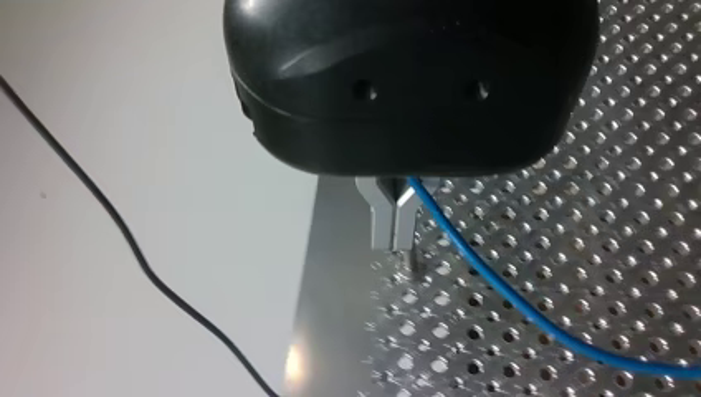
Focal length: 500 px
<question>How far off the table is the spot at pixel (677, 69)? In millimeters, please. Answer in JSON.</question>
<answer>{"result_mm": 0}</answer>
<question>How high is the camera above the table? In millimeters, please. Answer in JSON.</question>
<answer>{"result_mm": 307}</answer>
